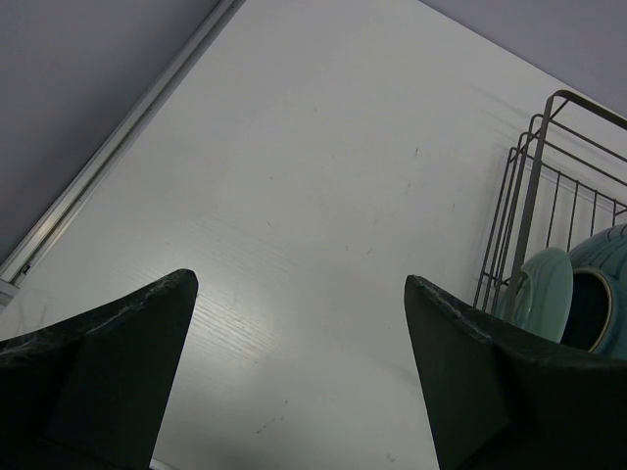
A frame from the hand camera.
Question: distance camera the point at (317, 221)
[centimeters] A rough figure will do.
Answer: About 44 cm from the camera.

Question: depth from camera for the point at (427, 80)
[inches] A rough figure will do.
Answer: Somewhere near 21 in.

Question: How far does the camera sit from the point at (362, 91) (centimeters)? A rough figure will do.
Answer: Depth: 51 cm.

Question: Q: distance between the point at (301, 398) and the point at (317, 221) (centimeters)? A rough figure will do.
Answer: Close to 19 cm.

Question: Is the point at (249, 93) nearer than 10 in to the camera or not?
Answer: nope

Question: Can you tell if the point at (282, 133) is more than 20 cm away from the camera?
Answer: yep

